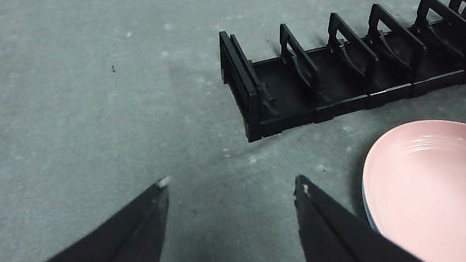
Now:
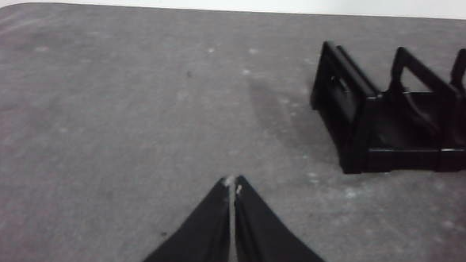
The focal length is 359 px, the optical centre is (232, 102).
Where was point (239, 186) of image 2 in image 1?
on the gripper
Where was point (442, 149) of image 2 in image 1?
[317, 108]
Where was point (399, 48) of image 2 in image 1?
[281, 25]
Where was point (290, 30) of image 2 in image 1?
out of view
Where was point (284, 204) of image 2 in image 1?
[205, 181]
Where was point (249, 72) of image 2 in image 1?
[167, 54]
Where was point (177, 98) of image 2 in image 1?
[108, 100]
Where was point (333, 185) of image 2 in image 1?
[240, 155]
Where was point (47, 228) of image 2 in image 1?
[35, 246]
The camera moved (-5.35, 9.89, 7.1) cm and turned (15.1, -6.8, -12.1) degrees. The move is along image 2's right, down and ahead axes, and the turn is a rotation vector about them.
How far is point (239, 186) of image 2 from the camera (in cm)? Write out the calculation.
Match in image 1: it moves with the camera, so can't triangulate
Estimated depth: about 11.1 cm
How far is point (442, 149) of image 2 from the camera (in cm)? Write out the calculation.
Match in image 1: (317, 108)
Lens distortion: small
Without the rotation = (317, 108) rotated by (-15.1, 6.8, 12.1) degrees = (355, 231)
Shift in x = 355 - 442 = -87 px
Pixels from centre = 355 - 232 = 123 px
Depth = (focal length * move right - pixels from centre * move ahead) / shift = (359 * (-5.35) - 123 * 7.1) / (-87) = (-1920.65 - 873.3) / (-87) = -2793.95 / (-87) = 32.1 cm
